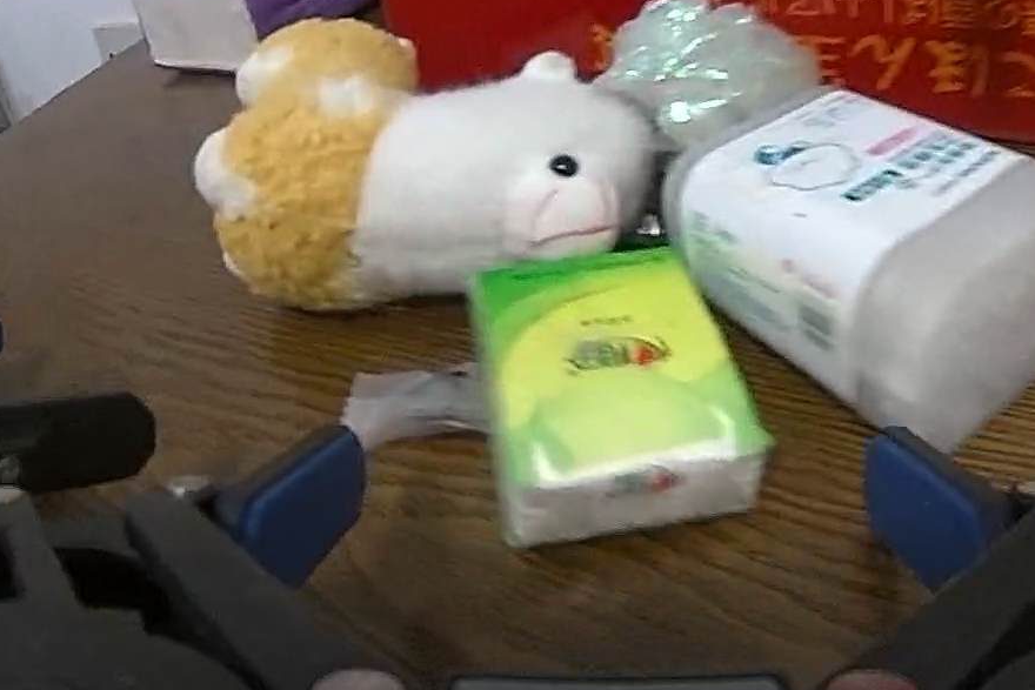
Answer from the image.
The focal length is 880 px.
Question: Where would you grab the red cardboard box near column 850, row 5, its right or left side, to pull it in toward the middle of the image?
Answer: left

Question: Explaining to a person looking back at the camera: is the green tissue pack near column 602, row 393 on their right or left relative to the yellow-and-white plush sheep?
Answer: left

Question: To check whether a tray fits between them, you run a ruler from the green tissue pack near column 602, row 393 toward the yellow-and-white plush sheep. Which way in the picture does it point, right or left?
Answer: left

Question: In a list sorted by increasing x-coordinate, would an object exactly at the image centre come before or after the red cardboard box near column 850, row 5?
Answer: before

